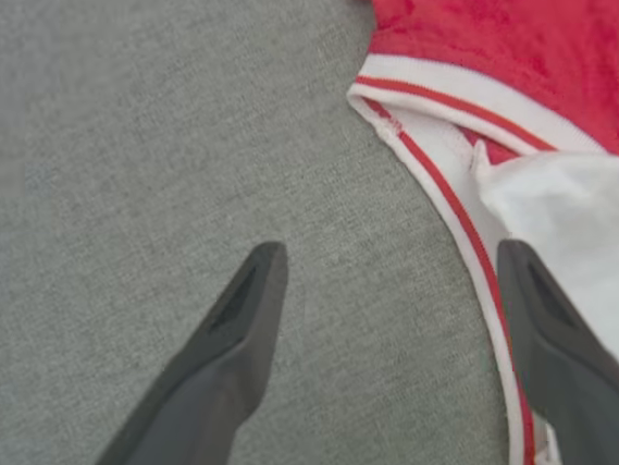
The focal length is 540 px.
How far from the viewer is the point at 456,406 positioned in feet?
0.574

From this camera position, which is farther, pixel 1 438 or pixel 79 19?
pixel 79 19

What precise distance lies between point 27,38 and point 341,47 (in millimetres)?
127

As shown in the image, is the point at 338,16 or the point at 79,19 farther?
the point at 79,19

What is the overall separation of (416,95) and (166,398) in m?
0.137

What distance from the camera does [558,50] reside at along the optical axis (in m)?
0.178

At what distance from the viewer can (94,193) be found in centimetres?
20.5

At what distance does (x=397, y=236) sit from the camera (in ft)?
0.601

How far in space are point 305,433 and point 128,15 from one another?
0.564 feet

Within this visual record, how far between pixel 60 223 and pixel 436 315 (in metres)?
0.141

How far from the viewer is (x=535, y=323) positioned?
0.077 metres

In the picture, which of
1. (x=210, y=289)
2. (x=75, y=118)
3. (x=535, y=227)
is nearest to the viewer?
(x=535, y=227)

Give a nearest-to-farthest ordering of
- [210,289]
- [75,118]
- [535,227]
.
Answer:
[535,227] < [210,289] < [75,118]

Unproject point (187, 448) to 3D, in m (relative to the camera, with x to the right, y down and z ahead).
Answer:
(-0.015, 0.027, 0.070)

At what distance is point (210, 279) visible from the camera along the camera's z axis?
0.192 metres

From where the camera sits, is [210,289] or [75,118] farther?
[75,118]

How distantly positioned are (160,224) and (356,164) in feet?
0.242

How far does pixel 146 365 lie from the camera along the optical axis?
19.2 cm

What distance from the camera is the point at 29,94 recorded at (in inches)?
8.58

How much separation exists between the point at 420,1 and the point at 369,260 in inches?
3.72

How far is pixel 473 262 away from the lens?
176mm

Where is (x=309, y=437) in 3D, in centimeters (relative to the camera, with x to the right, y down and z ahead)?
(0.1, 6.9, 18.1)

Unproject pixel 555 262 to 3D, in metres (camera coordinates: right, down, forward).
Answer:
(0.079, 0.010, 0.162)
